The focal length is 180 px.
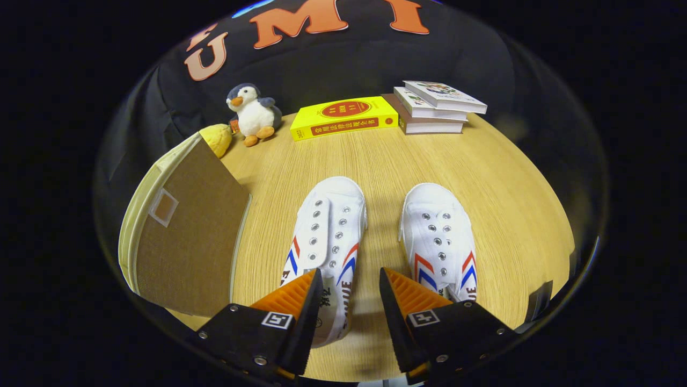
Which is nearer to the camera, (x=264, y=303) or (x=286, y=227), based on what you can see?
(x=264, y=303)

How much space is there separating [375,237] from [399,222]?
0.039 meters

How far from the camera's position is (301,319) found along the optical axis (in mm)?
72

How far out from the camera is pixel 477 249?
17.3 cm

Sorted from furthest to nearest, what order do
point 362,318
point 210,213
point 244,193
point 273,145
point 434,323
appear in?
point 273,145 > point 244,193 > point 210,213 > point 362,318 > point 434,323

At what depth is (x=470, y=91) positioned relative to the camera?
47.6 cm

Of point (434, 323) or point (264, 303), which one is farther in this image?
point (264, 303)

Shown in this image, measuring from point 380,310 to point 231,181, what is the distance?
299 millimetres

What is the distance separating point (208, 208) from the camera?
184 mm

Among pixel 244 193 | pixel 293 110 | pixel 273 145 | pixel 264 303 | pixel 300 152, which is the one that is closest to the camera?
pixel 264 303

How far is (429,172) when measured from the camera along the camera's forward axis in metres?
0.274

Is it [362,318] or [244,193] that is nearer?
[362,318]

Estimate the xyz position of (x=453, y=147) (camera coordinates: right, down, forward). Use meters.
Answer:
(0.222, -0.132, 0.315)

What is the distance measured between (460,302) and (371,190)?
0.216 metres

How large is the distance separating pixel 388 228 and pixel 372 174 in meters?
0.115

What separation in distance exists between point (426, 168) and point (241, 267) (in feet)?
1.143

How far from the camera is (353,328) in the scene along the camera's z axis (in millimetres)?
139

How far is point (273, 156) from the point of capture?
0.380 m

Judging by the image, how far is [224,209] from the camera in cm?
21.7

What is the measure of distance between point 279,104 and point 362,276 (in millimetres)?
761

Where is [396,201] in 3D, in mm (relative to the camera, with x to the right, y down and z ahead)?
(67, 1, 244)

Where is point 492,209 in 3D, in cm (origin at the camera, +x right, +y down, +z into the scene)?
(22.0, 1.5, 20.5)

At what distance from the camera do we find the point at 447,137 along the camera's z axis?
34.2 cm
